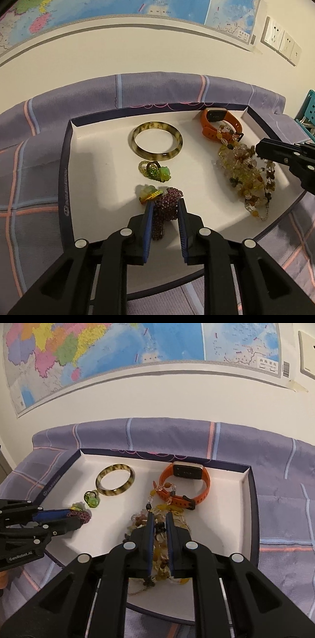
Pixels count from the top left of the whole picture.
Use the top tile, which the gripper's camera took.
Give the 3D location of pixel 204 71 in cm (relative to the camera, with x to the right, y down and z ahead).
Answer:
(9.7, -18.7, 26.8)

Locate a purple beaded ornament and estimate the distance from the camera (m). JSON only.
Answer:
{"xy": [167, 201], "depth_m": 0.121}

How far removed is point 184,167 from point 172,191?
0.139ft

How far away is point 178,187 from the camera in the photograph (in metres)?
0.147

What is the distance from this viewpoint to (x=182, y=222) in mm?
88

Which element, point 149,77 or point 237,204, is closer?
point 237,204

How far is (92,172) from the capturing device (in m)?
0.148

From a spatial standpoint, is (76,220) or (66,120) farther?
(66,120)

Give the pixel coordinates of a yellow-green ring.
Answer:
(148, 192)

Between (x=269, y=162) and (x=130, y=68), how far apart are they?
0.257 meters

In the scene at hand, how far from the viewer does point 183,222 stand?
8.7cm

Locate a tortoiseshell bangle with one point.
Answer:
(155, 126)

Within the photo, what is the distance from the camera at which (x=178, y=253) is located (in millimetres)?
106

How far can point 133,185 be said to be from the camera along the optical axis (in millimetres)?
144

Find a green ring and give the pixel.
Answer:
(155, 171)

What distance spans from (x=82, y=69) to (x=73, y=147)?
145 mm

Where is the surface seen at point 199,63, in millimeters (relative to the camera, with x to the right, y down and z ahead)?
(84, -195, 253)

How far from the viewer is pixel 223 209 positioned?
13.5 centimetres

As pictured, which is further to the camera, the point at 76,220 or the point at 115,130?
the point at 115,130

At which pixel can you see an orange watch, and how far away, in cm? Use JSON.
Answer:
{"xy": [216, 115], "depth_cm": 21.8}

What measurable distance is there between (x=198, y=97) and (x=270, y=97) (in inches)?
11.51

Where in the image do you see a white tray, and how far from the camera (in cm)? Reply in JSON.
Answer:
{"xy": [66, 169], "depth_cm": 12.4}

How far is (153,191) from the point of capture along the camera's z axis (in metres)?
0.132
